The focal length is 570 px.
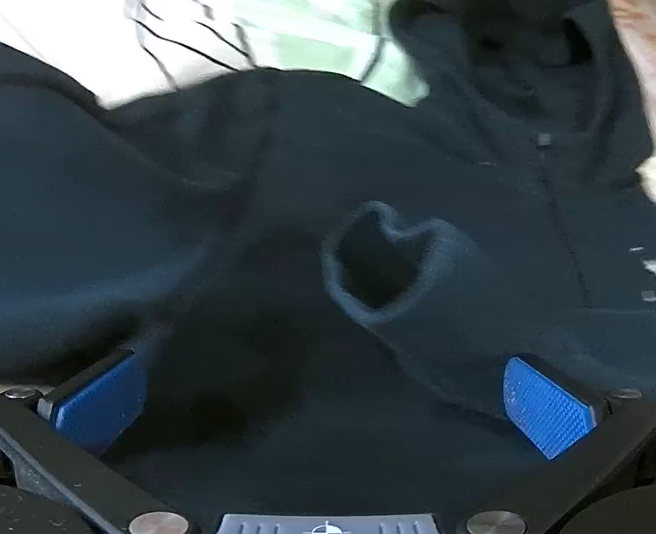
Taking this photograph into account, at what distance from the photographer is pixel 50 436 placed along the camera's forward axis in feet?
0.27

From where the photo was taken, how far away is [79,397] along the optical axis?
4.02 inches

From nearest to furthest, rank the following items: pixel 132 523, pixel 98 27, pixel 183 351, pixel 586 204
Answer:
pixel 132 523
pixel 183 351
pixel 98 27
pixel 586 204

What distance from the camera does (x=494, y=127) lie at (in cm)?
33.2

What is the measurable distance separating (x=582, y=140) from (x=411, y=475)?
248 millimetres

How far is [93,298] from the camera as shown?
6.18 inches

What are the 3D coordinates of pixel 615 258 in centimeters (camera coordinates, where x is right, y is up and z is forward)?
(16.8, 0.3, 30.4)

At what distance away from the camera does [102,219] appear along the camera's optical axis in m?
0.18

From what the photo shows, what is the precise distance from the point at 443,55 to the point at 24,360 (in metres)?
0.32

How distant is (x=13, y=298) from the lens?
15.1cm

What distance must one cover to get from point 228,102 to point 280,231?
0.08 metres

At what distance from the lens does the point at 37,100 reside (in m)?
0.18

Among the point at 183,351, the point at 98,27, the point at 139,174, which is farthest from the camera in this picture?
the point at 98,27

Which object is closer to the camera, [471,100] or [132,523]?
[132,523]

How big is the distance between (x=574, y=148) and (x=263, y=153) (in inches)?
7.98

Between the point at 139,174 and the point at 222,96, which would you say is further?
the point at 222,96

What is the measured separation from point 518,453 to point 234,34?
0.26 metres

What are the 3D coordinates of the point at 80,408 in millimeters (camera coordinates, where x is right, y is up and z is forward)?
(-48, -28, 101)

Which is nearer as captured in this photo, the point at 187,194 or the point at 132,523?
the point at 132,523

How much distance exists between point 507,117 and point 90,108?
0.24 meters

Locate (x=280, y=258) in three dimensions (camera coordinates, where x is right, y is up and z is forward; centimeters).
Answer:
(-1.8, 0.3, 21.4)

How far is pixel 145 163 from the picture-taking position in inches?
8.17

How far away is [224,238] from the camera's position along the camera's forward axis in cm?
20.5
